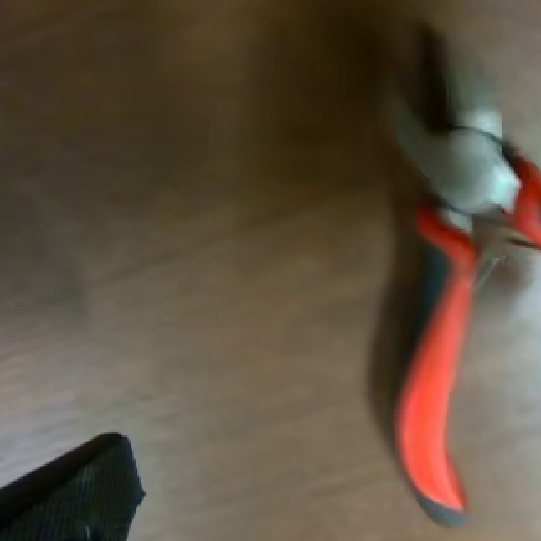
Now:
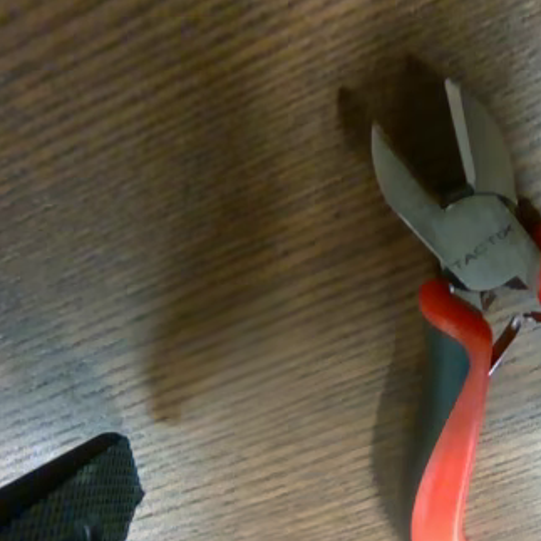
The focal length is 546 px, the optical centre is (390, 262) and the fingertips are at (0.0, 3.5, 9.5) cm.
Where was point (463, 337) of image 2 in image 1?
[453, 257]
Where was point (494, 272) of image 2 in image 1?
[481, 199]
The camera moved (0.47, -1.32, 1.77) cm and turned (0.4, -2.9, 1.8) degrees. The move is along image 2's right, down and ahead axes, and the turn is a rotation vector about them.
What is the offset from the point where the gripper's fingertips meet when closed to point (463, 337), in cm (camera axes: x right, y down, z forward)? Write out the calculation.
Match in image 1: (453, 257)
Lens distortion: small
Corrected for the turn = (453, 257) rotated by (-0.4, 2.9, -1.8) degrees = (481, 258)
Parallax in y = 258 - 337 = -79 px
Pixels from centre = 258 - 262 = -4 px
Depth = (focal length · move down - pixels from centre · move ahead) / parallax = (546 · (-1.32) - (-4) · 1.77) / (-79) = (-720.72 - (-7.08)) / (-79) = -713.64 / (-79) = 9.0 cm
Right of the camera = (x - centre x) · depth / focal length = (463 - 390) · 9.0 / 546 = 1.2 cm
Down from the camera = (y - centre y) · depth / focal length = (337 - 262) · 9.0 / 546 = 1.2 cm
From the fingertips = (right, down, depth) - fingertips = (1.2, 1.2, 9.0) - (0.0, 3.5, 9.5) = (1.2, -2.3, -0.5) cm
If I closed now, would that point be between the fingertips? no
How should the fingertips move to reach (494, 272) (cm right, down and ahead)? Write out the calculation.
Match in image 1: (481, 199)
Lens distortion: small
Corrected for the turn = (481, 199) rotated by (-0.4, 2.9, -1.8) degrees = (508, 199)
Parallax in y = 199 - 272 = -73 px
Pixels from centre = 199 - 262 = -63 px
Depth = (focal length · move down - pixels from centre · move ahead) / parallax = (546 · (-1.32) - (-63) · 1.77) / (-73) = (-720.72 - (-111.51)) / (-73) = -609.21 / (-73) = 8.3 cm
Right of the camera = (x - centre x) · depth / focal length = (494 - 390) · 8.3 / 546 = 1.6 cm
Down from the camera = (y - centre y) · depth / focal length = (272 - 262) · 8.3 / 546 = 0.2 cm
From the fingertips = (right, down, depth) - fingertips = (1.6, 0.2, 8.3) - (0.0, 3.5, 9.5) = (1.6, -3.3, -1.2) cm
If I closed now, would that point be between the fingertips? no
